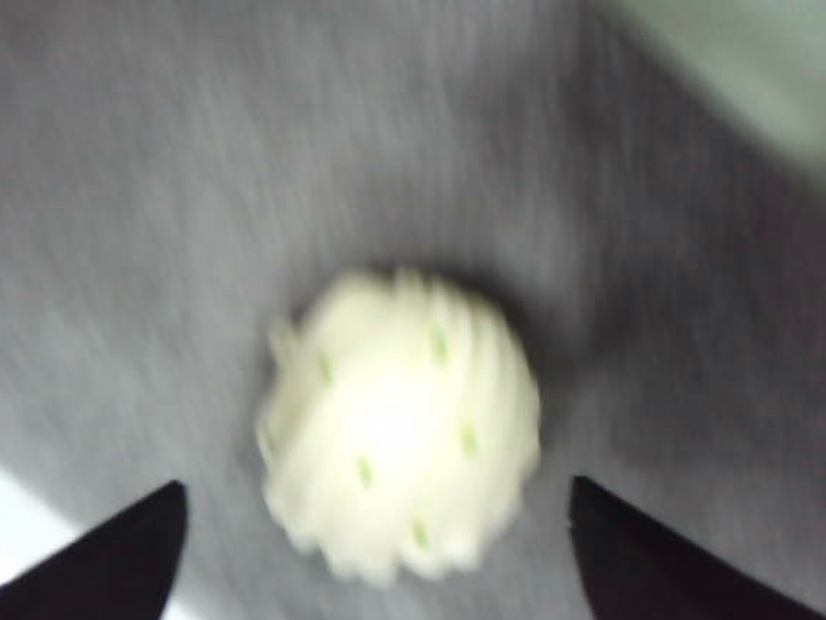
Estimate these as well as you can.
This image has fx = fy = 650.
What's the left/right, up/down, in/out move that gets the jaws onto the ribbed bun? Right 0.3 cm, then up 1.7 cm, then back 0.1 cm.
